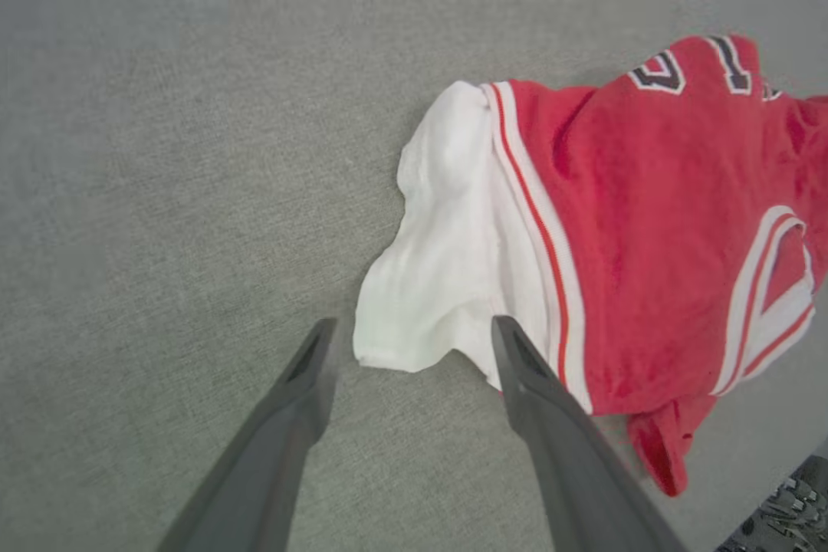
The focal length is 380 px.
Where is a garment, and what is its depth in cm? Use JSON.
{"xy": [662, 228], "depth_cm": 16.8}
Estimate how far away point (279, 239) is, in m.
0.163
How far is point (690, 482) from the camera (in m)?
0.206
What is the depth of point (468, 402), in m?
0.173
